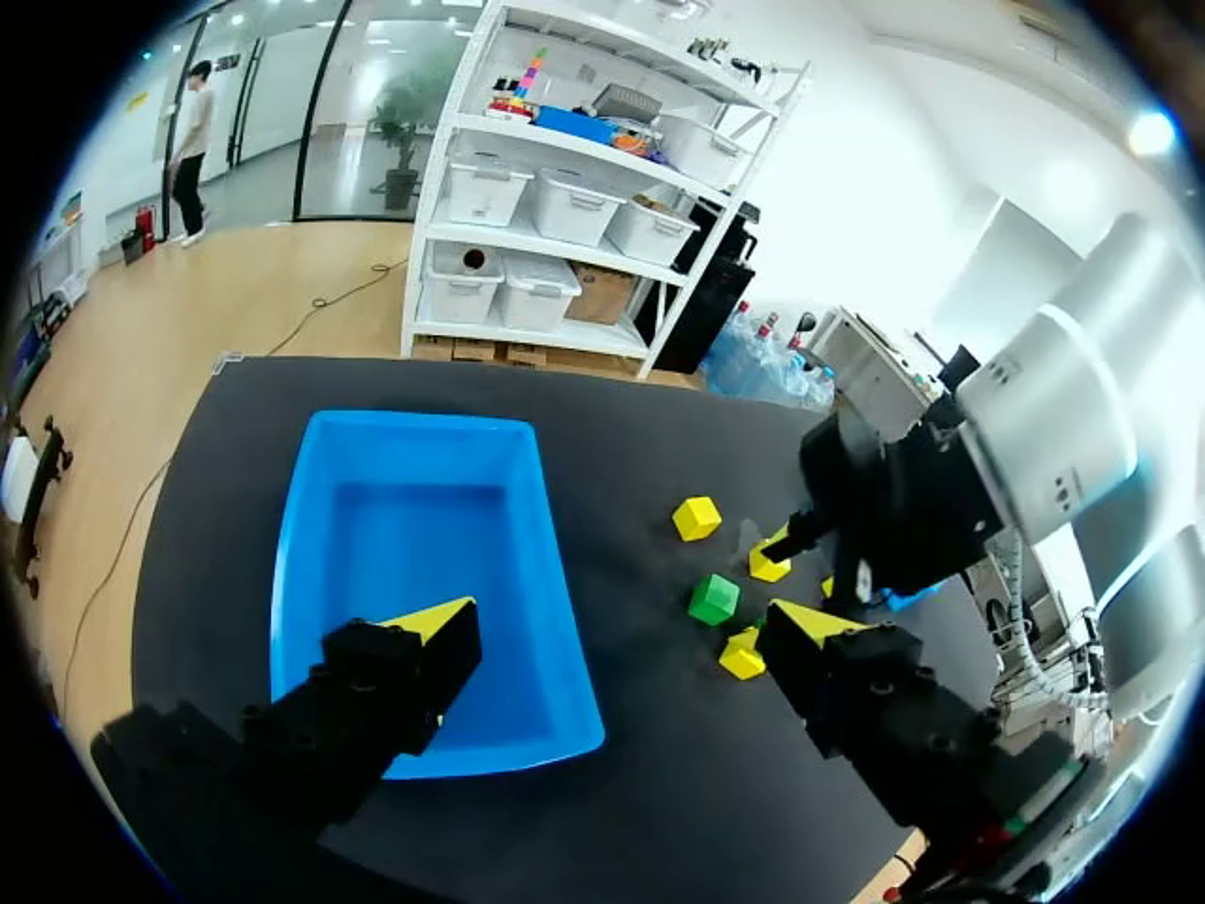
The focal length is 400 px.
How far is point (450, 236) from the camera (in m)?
1.10
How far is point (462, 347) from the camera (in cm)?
149.2
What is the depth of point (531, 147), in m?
1.29
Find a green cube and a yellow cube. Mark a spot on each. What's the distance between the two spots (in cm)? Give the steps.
Green cube: at (712, 601), depth ≈ 30.2 cm
Yellow cube: at (697, 518), depth ≈ 36.0 cm
Difference across the image ≈ 6.1 cm
Depth difference = 36.0 − 30.2 = 5.8 cm
Straight-line distance = √(difference across the image² + depth difference²) = √(6.1² + 5.8²) = 8.4 cm
